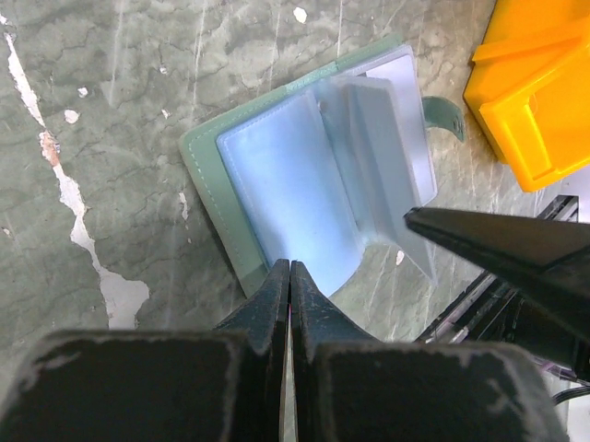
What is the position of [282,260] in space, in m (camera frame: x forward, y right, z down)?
(0.144, -0.005, 0.015)

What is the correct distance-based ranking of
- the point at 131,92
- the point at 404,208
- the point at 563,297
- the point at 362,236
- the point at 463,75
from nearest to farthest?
the point at 563,297 → the point at 131,92 → the point at 404,208 → the point at 362,236 → the point at 463,75

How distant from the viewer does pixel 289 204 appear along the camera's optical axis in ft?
0.541

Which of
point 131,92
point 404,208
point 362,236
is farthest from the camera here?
point 362,236

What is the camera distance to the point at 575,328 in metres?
0.094

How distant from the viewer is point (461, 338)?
0.328 meters

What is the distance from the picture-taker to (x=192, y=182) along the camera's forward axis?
0.468 feet

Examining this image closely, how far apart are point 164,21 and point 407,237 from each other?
13.3 cm

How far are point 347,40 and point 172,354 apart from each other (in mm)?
195

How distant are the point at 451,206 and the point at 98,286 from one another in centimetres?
25.5

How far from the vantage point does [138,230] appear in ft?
0.431

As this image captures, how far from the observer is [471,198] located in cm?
30.9

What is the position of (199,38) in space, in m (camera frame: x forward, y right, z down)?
(0.138, -0.036, -0.071)

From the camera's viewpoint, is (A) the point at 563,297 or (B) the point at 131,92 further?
(B) the point at 131,92

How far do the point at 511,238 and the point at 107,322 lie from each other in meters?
0.140

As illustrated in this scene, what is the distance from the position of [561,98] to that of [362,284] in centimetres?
27.6

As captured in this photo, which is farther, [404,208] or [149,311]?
[404,208]

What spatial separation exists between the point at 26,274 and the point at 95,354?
102mm

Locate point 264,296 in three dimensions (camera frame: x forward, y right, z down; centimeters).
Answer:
(10.3, -0.9, 2.1)

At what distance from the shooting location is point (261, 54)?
15.7cm

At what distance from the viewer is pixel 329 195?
18.2 cm

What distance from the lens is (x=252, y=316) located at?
0.087 metres

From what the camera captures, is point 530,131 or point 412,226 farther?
point 530,131
